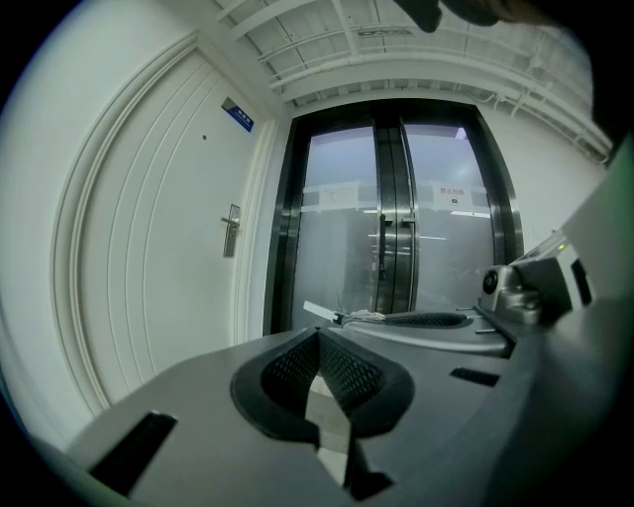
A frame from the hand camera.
Can you tell how far point (350, 253) is from the camera?
[A] 196 cm
[B] 105 cm
Answer:
B
distance from camera to point (387, 167)?
[A] 99 cm
[B] 31 cm
[C] 17 cm
[D] 55 cm
Answer:
A
How far is point (350, 253) located from point (387, 167)?
[A] 47 cm
[B] 73 cm
Answer:
B
Does point (411, 246) lie beyond 180 cm of the camera?
[A] Yes
[B] No
Answer:
B
Length of the straight line joining point (267, 293) and point (288, 205)?
[A] 35 cm
[B] 75 cm
Answer:
B
dist point (411, 246) to point (341, 260)?
[A] 30 cm
[B] 49 cm
Answer:
B
